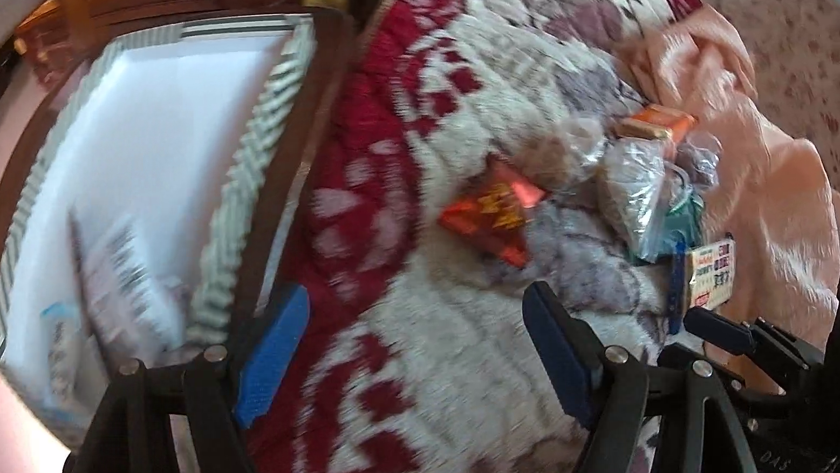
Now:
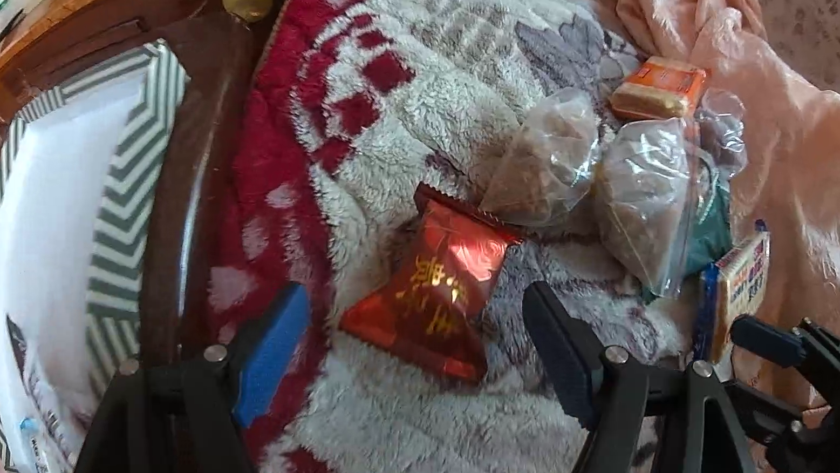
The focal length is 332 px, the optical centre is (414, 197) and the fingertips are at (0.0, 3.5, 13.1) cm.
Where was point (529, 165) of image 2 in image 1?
[556, 150]
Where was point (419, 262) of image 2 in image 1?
[493, 186]
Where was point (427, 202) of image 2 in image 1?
[493, 161]
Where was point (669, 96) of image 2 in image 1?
[658, 128]
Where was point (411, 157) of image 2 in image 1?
[479, 137]
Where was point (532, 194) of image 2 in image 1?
[557, 168]
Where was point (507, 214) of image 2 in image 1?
[541, 179]
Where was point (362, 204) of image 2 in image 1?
[446, 160]
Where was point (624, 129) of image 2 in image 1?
[621, 140]
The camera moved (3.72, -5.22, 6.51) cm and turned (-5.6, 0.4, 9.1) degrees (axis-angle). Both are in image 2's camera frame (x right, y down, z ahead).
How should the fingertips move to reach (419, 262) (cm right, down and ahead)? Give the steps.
Match in image 1: (493, 186)
Lens distortion: small
Without the rotation = (493, 186) rotated by (5.6, -0.4, -9.1) degrees = (486, 141)
Parallax in y = 141 - 262 = -121 px
Pixels from centre = 141 - 197 = -56 px
Depth = (focal length * move down - pixels from centre * move ahead) / parallax = (332 * (-5.22) - (-56) * 6.51) / (-121) = (-1733.04 - (-364.56)) / (-121) = -1368.48 / (-121) = 11.3 cm
Right of the camera = (x - centre x) * depth / focal length = (419 - 414) * 11.3 / 332 = 0.2 cm
Down from the camera = (y - centre y) * depth / focal length = (262 - 197) * 11.3 / 332 = 2.2 cm
From the fingertips = (right, down, depth) - fingertips = (0.2, 2.2, 11.3) - (0.0, 3.5, 13.1) = (0.2, -1.3, -1.8) cm
If I closed now, would that point be between the fingertips? maybe
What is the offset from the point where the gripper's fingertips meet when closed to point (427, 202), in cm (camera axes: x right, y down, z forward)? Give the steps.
Match in image 1: (493, 161)
Lens distortion: small
Without the rotation = (493, 161) rotated by (5.6, -0.4, -9.1) degrees = (483, 116)
Parallax in y = 116 - 202 = -86 px
Pixels from centre = 116 - 197 = -81 px
Depth = (focal length * move down - pixels from centre * move ahead) / parallax = (332 * (-5.22) - (-81) * 6.51) / (-86) = (-1733.04 - (-527.31)) / (-86) = -1205.73 / (-86) = 14.0 cm
Right of the camera = (x - centre x) * depth / focal length = (427 - 414) * 14.0 / 332 = 0.5 cm
Down from the camera = (y - centre y) * depth / focal length = (202 - 197) * 14.0 / 332 = 0.2 cm
From the fingertips = (right, down, depth) - fingertips = (0.5, 0.2, 14.0) - (0.0, 3.5, 13.1) = (0.5, -3.3, 0.9) cm
If I closed now, would that point be between the fingertips? no
